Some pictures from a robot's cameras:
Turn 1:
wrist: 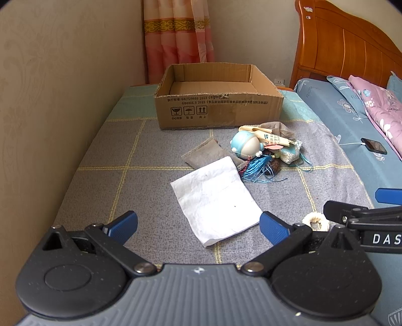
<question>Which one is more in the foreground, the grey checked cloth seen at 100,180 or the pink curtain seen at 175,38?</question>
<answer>the grey checked cloth</answer>
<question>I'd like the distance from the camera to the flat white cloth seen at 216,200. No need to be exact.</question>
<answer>about 0.25 m</answer>
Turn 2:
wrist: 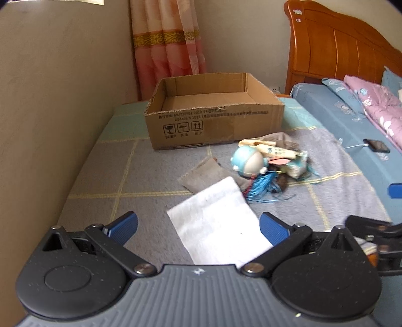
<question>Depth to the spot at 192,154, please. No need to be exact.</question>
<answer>about 0.34 m</answer>
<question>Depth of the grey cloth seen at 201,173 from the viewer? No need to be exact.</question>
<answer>about 0.27 m</answer>
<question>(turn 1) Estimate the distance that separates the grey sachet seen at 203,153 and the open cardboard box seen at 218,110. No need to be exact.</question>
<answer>about 0.11 m</answer>
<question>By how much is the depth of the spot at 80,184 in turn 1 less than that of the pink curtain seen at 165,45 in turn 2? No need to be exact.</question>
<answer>0.40 m</answer>
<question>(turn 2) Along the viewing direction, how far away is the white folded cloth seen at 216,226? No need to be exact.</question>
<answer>about 0.22 m</answer>
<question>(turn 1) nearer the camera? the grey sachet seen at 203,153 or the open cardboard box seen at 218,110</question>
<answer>the grey sachet</answer>
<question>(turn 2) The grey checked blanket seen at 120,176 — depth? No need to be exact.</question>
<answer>about 0.31 m</answer>
